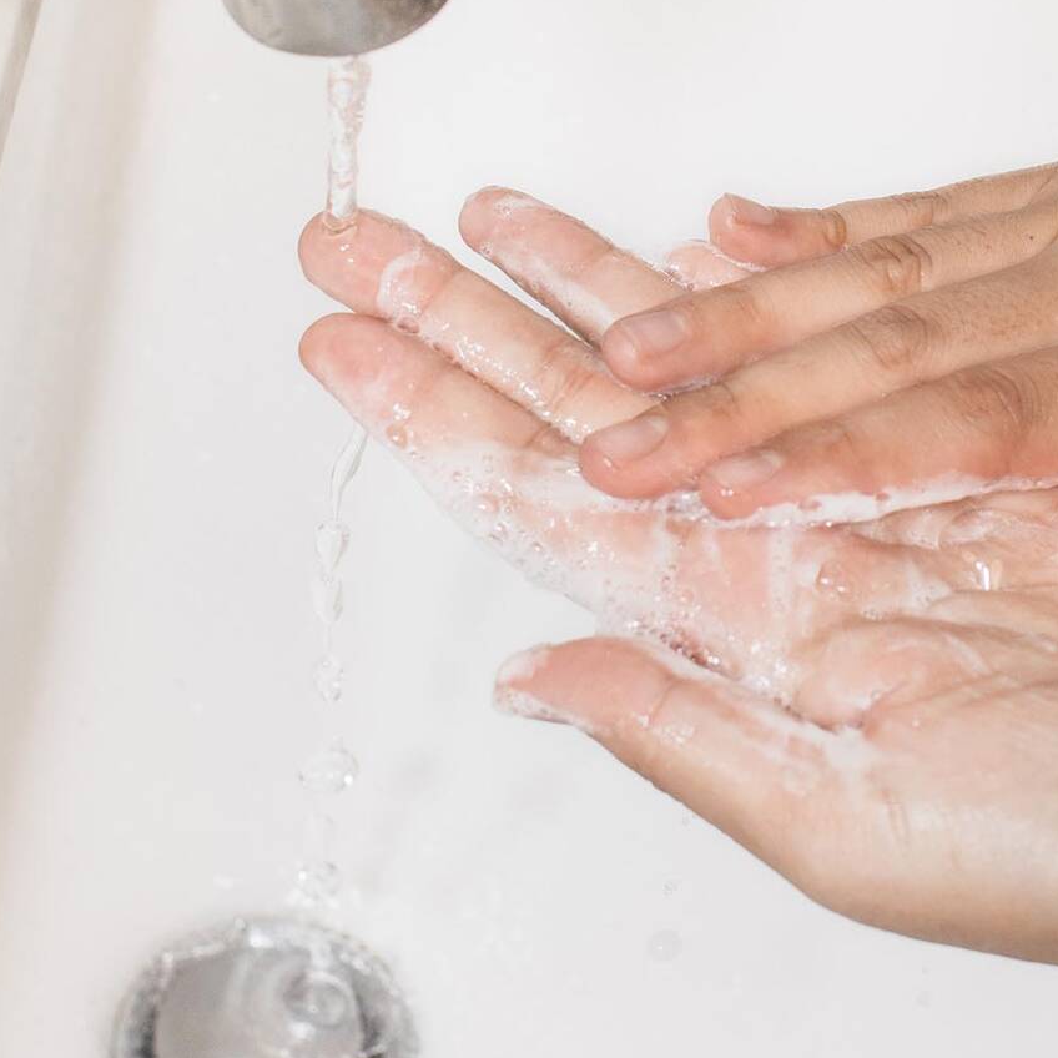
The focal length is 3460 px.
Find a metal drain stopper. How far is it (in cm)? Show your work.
Pixel: (266, 1052)
Endpoints: (112, 1052), (414, 1054)
Size in the image = √((414 - 112)² + (1054 - 1052)²) = 302 px
Physical size ≈ 6.0 cm
Depth = focal length · physical size / size in the image = 3460 · 6.0 / 302 = 68.7 cm
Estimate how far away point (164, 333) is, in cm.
73.4
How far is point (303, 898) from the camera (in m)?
0.701
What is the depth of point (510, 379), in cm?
67.7
